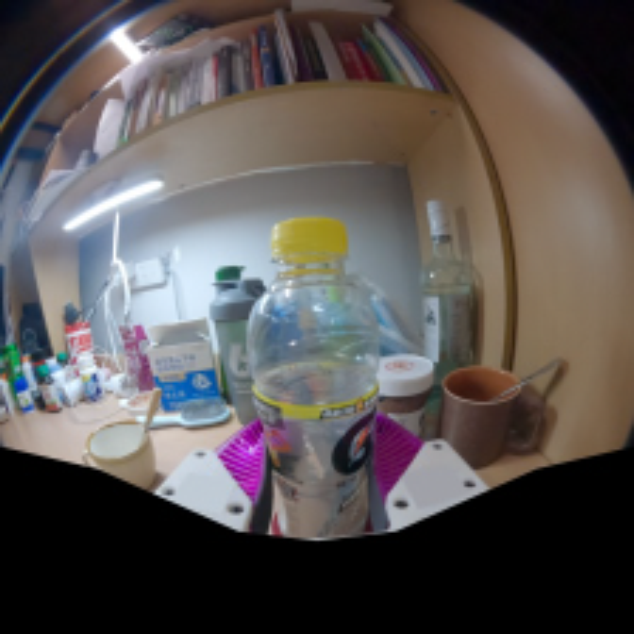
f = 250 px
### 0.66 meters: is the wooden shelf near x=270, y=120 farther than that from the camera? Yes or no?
no

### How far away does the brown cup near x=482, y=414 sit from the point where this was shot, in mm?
184 millimeters

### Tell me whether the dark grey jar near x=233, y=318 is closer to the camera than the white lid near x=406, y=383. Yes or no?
no

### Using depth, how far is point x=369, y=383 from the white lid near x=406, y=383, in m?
0.157 meters

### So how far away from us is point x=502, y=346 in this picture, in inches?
10.2 inches

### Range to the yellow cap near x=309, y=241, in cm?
9.3 centimeters

